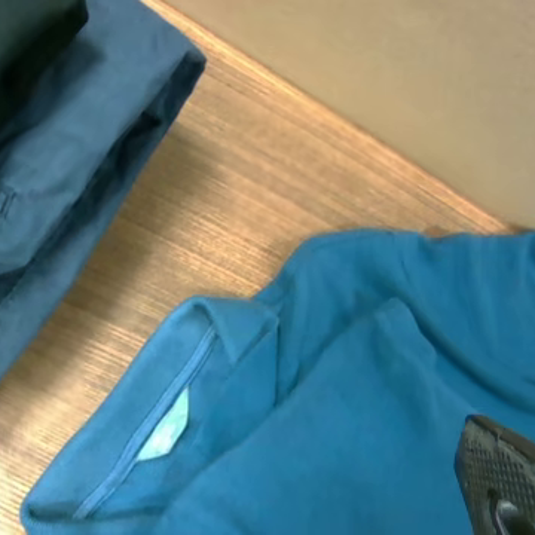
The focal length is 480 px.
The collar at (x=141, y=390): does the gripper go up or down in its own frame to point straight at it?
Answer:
Move the gripper down.
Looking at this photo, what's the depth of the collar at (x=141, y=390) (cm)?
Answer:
Roughly 28.6 centimetres from the viewpoint.
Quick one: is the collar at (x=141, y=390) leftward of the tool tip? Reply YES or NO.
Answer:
YES
